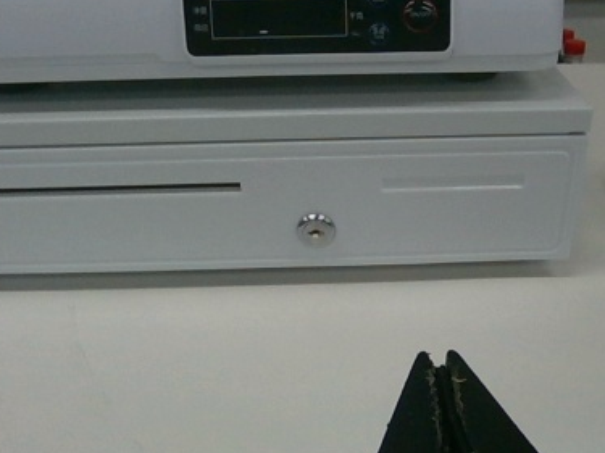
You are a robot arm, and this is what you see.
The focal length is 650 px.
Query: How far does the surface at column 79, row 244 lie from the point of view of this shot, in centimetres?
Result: The depth is 39.3 centimetres.
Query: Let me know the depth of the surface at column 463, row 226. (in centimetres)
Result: Depth: 37.1 centimetres.
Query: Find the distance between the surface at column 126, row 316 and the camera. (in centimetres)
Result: That's 38.6 centimetres.
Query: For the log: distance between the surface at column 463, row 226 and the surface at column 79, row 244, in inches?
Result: 8.8 inches or so.
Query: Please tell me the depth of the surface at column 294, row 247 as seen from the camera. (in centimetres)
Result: Looks like 38.4 centimetres.
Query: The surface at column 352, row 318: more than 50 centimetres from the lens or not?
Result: No
